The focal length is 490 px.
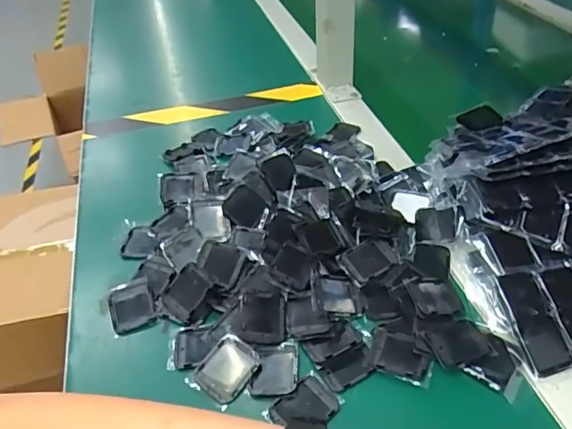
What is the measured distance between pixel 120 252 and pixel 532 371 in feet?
1.128

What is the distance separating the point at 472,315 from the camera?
355 millimetres

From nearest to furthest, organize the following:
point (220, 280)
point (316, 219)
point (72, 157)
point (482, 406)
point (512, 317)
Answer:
point (482, 406)
point (512, 317)
point (220, 280)
point (316, 219)
point (72, 157)

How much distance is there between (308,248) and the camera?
39.6 cm

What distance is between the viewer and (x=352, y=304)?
37.3 cm

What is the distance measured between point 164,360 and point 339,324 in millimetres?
129

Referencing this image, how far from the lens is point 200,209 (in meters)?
0.424

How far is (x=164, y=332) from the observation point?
0.374m

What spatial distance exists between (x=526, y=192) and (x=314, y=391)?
0.781ft

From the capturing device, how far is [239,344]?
0.345 metres

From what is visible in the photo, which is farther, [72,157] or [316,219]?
[72,157]

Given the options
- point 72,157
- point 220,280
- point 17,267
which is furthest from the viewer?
point 72,157

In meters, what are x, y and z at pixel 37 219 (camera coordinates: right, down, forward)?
(-0.580, 0.013, 1.176)

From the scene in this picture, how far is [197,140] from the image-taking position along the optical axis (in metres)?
0.575

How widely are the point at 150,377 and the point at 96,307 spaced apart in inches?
3.21

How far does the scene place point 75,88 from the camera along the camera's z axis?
1.764 metres

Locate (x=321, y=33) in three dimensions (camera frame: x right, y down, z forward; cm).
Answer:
(4.4, -22.5, 60.6)

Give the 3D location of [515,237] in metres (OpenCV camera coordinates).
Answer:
(0.190, 0.019, 0.393)

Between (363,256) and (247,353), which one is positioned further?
(363,256)

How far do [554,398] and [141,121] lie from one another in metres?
0.527

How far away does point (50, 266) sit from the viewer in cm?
109.1

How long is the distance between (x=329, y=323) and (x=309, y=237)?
7.7cm

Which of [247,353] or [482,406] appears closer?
[482,406]
